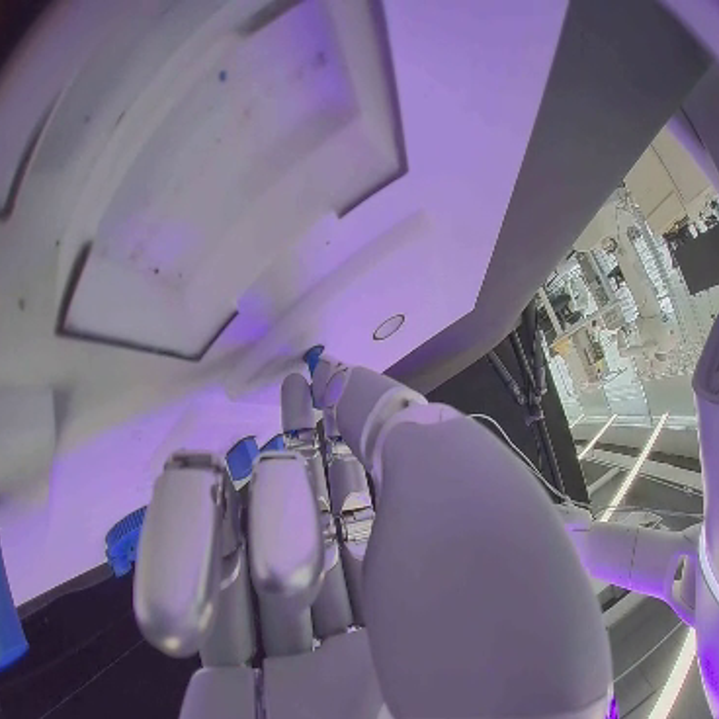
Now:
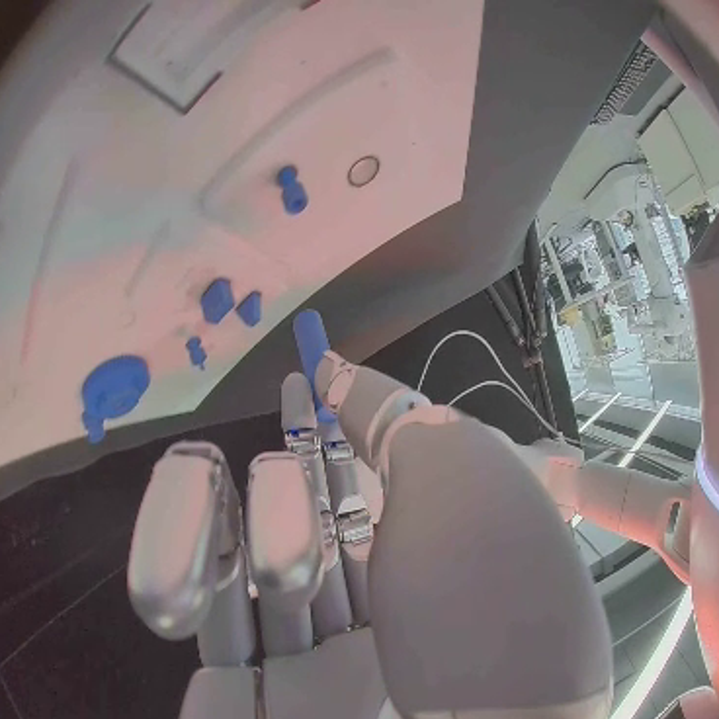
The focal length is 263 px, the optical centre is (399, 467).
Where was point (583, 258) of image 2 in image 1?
[569, 287]
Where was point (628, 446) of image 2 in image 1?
[628, 466]
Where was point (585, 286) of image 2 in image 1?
[573, 315]
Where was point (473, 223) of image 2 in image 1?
[481, 319]
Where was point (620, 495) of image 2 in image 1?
[628, 553]
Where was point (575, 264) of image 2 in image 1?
[562, 295]
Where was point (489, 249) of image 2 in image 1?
[492, 329]
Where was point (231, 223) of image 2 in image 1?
[256, 396]
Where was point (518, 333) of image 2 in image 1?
[519, 391]
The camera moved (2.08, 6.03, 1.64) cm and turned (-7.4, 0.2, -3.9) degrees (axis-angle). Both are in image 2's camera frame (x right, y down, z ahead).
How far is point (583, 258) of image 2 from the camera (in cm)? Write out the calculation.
Match in image 1: (569, 287)
Lens distortion: too large to triangulate
Depth ~ 220.0 cm
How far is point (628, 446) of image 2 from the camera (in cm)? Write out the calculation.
Match in image 1: (628, 466)
Lens distortion: too large to triangulate
Depth ~ 309.5 cm
